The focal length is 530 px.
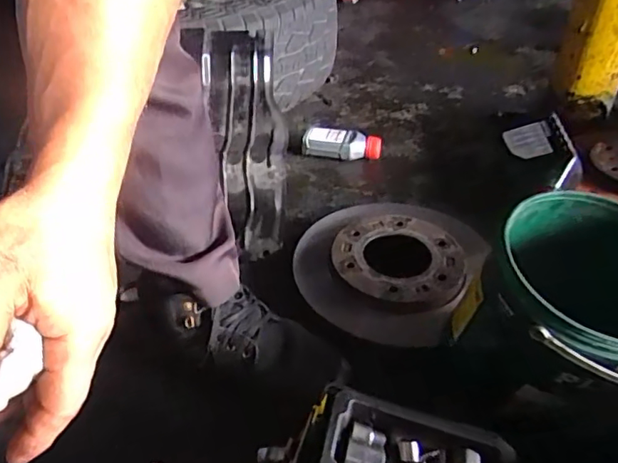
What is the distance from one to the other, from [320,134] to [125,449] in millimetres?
706

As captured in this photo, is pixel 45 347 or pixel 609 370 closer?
pixel 45 347

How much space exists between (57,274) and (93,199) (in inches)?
1.86

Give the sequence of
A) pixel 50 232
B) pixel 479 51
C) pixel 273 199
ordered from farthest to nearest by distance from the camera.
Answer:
1. pixel 479 51
2. pixel 273 199
3. pixel 50 232

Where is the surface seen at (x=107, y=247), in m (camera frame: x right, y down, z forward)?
(-0.110, 0.009, 0.276)

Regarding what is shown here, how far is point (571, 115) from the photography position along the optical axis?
1080 millimetres

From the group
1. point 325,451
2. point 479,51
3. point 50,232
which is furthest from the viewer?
point 479,51

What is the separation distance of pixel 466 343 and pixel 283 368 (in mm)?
201

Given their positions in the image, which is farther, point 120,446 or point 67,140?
point 120,446

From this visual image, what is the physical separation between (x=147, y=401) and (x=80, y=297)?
36.8 cm

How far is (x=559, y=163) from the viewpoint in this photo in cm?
93.6

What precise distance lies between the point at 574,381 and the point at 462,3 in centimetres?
171.4

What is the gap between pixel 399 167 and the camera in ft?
3.488

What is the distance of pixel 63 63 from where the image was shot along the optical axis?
0.903 ft

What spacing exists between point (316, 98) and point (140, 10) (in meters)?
1.015

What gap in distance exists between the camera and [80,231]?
0.855 ft

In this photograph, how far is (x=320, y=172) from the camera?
1043 mm

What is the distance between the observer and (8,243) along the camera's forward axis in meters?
0.229

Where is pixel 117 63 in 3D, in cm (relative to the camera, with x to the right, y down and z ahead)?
(-11.0, -9.6, 28.8)

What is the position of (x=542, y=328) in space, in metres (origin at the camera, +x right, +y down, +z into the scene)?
(0.195, 0.082, 0.485)

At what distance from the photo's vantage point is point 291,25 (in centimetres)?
110.5

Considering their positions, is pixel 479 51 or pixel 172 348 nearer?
pixel 172 348

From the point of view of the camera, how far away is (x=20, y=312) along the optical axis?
0.237 meters
